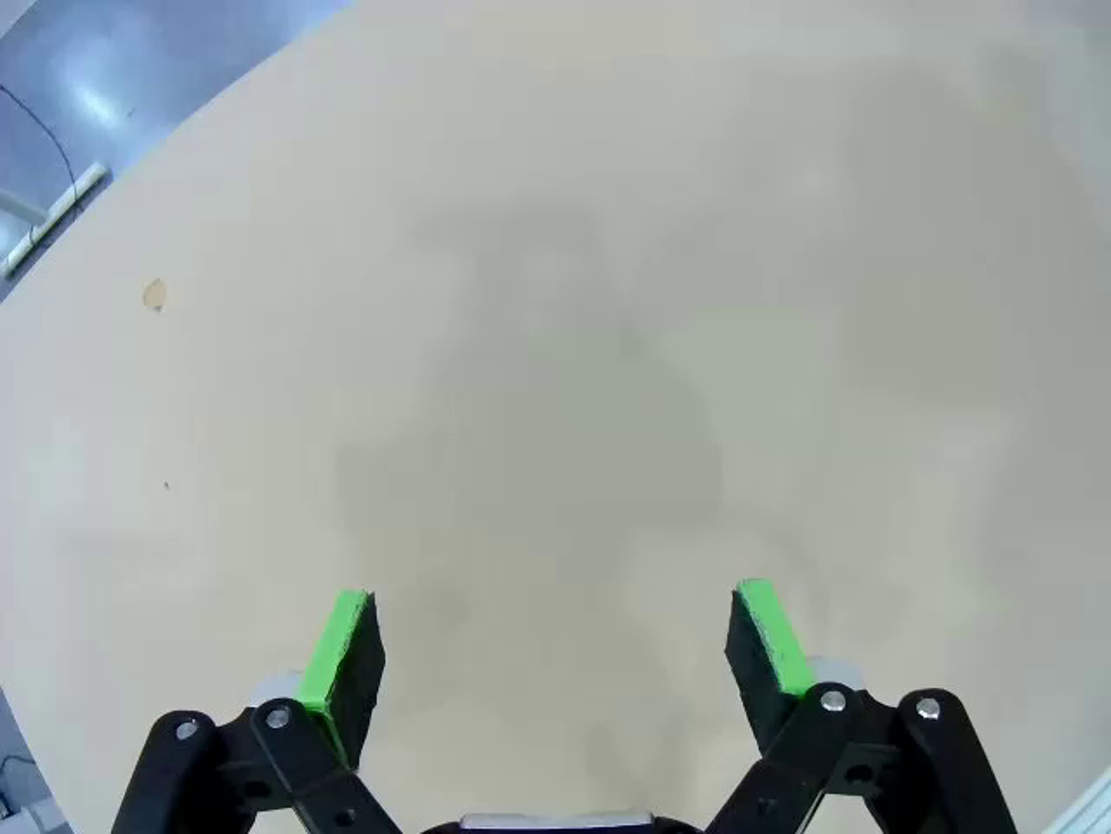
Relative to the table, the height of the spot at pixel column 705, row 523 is 0.00 metres.
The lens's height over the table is 0.26 metres.
